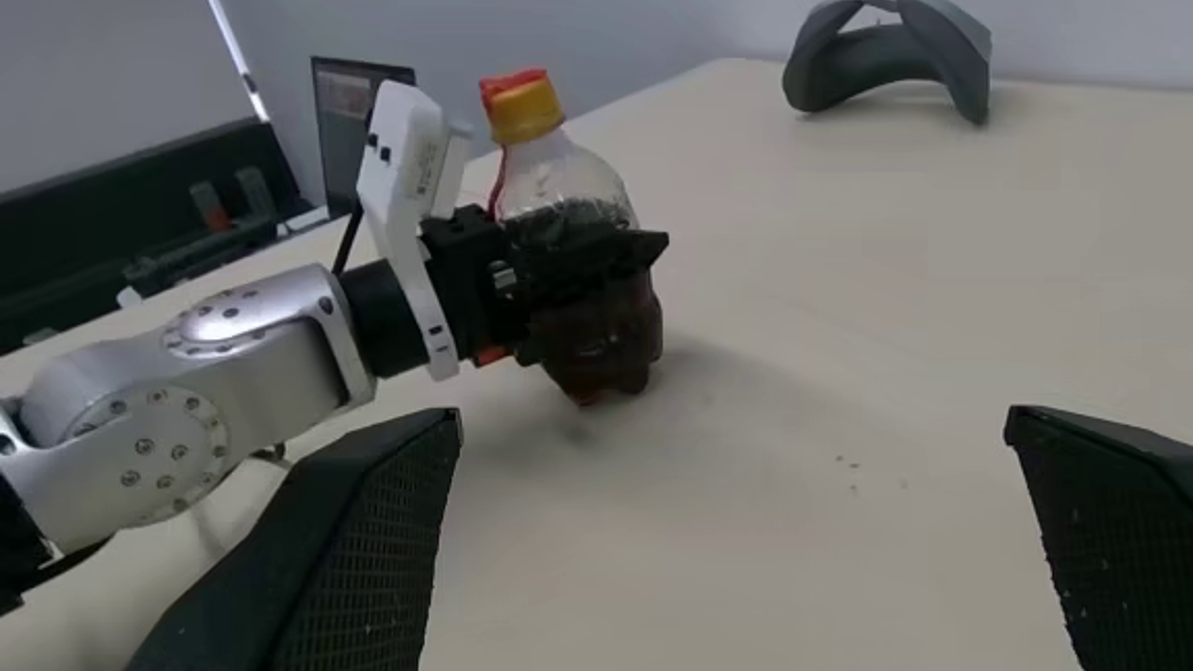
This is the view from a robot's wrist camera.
The cap: how wide? A rough figure will do.
My estimate is 29 mm.

